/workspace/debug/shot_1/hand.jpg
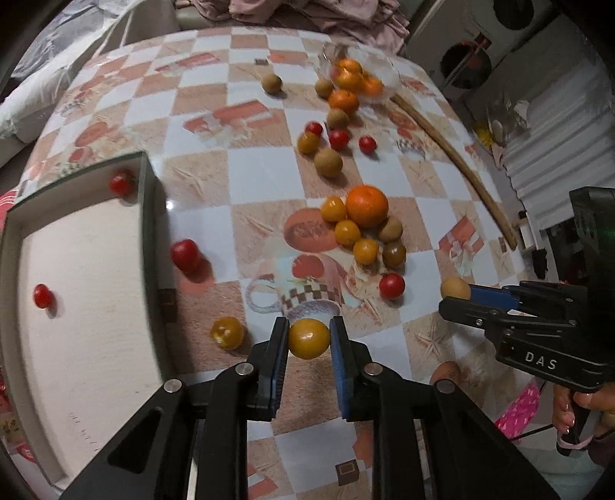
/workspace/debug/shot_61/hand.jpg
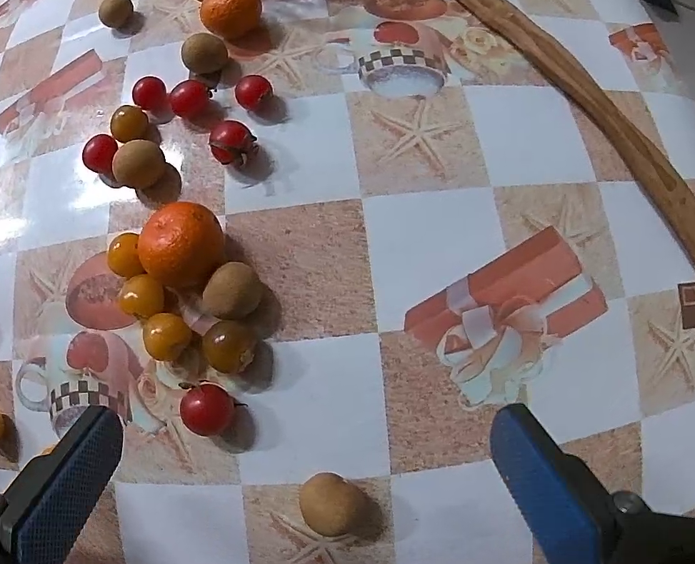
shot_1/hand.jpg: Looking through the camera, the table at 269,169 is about twenty-one centimetres away.
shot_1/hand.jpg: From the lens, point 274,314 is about seventeen centimetres away.
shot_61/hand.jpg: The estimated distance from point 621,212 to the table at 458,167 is ten centimetres.
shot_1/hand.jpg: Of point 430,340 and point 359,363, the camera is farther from point 430,340.
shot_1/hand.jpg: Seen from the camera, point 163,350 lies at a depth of thirteen centimetres.
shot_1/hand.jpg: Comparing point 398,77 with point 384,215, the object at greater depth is point 398,77.
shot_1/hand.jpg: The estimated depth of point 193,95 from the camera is twenty-one centimetres.
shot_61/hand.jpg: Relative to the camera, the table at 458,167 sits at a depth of twenty-one centimetres.
